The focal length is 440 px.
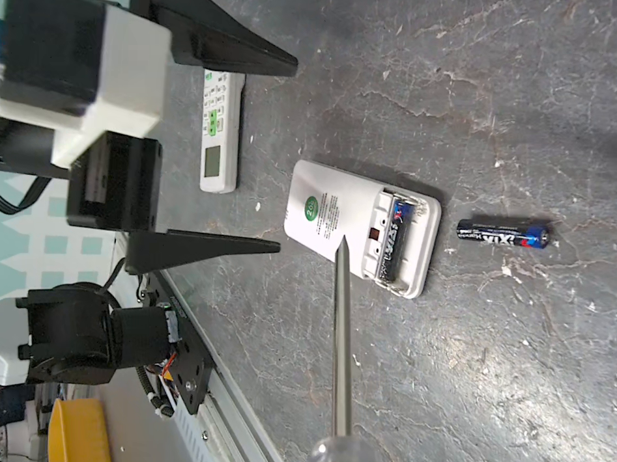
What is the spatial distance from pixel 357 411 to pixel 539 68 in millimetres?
210

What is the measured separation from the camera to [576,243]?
0.174 metres

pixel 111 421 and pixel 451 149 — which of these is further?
pixel 111 421

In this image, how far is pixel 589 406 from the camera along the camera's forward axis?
0.166m

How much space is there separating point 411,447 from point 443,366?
0.169ft

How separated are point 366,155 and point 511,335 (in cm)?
13.8

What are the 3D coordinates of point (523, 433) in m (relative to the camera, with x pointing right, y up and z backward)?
(0.098, -0.086, -0.187)

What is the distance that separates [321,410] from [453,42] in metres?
0.236

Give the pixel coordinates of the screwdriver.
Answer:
[342,352]

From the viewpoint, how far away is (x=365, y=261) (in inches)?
10.03

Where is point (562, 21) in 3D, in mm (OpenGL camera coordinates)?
(110, 85, -184)

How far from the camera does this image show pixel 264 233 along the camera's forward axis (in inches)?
15.01

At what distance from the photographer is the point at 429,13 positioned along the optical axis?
0.244 meters

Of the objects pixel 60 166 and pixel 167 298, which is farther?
pixel 167 298

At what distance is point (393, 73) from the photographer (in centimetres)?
26.6

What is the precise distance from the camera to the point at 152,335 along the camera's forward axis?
0.488m

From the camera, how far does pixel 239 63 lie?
0.863 feet

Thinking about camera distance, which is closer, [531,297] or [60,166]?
[531,297]
